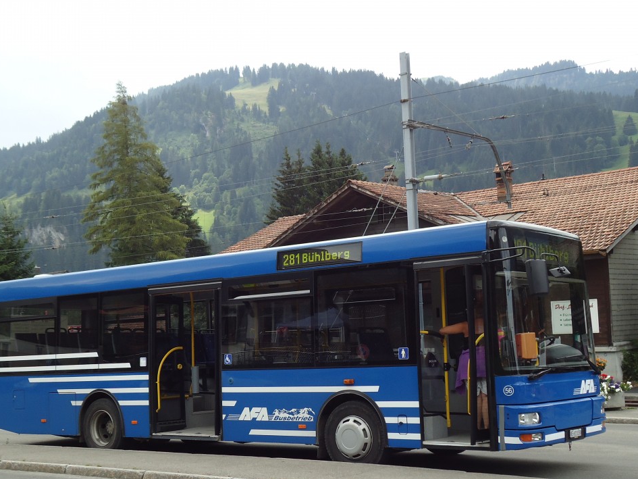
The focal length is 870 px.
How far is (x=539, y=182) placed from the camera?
4044 centimetres

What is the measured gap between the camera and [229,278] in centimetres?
1302

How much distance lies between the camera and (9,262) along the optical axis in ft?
182

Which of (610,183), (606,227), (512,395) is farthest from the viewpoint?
(610,183)

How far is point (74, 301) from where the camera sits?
15.2 metres

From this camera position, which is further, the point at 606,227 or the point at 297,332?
the point at 606,227

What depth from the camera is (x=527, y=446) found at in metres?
9.85

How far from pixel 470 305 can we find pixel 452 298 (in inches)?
15.7

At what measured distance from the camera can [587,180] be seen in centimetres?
3652

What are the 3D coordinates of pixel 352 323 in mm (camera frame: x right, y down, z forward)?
(440, 1115, 11571)

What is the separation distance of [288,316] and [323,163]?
2353 inches

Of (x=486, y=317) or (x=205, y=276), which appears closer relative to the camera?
(x=486, y=317)

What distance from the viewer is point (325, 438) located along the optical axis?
11.6 m

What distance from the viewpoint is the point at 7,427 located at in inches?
630

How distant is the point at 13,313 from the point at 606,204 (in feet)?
75.2

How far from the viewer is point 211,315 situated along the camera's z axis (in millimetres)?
13414

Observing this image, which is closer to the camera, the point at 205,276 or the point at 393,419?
the point at 393,419

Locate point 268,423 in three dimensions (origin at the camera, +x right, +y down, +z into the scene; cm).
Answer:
(-72, 263, 1231)

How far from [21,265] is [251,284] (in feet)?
155

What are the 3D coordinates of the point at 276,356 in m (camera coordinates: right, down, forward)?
(-0.61, 1.67, 12.35)

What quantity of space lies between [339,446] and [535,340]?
118 inches

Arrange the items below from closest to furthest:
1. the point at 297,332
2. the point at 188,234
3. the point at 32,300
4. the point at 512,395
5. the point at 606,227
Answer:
the point at 512,395
the point at 297,332
the point at 32,300
the point at 606,227
the point at 188,234

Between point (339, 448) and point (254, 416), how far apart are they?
1580 millimetres
